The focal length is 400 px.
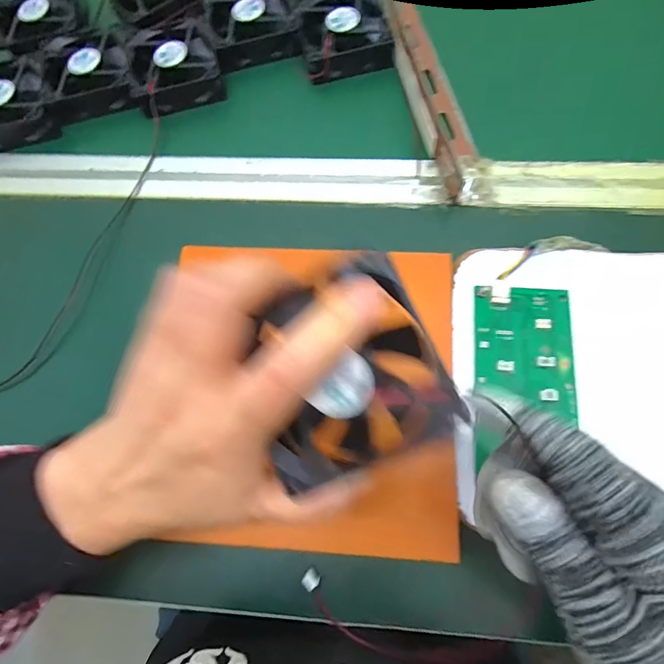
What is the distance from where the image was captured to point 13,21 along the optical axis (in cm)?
37.8

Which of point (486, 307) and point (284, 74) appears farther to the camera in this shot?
point (284, 74)

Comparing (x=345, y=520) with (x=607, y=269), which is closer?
(x=345, y=520)

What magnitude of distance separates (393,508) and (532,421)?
11.9cm

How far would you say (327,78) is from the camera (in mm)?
373

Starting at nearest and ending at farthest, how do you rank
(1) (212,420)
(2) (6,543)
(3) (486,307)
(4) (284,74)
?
(1) (212,420)
(2) (6,543)
(3) (486,307)
(4) (284,74)

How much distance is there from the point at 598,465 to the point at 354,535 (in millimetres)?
150

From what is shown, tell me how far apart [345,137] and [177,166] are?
163 millimetres

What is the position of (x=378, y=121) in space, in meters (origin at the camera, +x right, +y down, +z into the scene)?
(0.044, -0.202, 0.381)

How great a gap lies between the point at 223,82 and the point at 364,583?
436 mm

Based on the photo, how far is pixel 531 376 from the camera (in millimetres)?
262

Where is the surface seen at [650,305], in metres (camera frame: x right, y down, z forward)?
(0.219, -0.019, 0.273)

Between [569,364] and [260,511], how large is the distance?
218 mm

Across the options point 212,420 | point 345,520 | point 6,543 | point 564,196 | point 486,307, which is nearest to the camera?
point 212,420

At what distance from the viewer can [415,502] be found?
0.24 m

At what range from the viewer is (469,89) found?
20.57 inches

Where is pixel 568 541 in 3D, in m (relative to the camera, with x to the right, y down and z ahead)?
(0.090, 0.079, 0.150)

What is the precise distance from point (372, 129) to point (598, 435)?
1.059 feet

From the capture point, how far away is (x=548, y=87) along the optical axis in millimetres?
500

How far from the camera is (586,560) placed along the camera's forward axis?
0.481 feet

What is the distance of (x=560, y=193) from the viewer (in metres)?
0.32

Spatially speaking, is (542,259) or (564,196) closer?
(542,259)

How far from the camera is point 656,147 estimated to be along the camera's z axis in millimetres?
462
